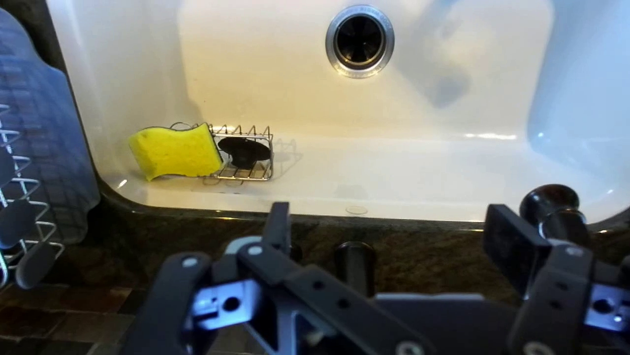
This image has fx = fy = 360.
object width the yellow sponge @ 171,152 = 6.6 cm
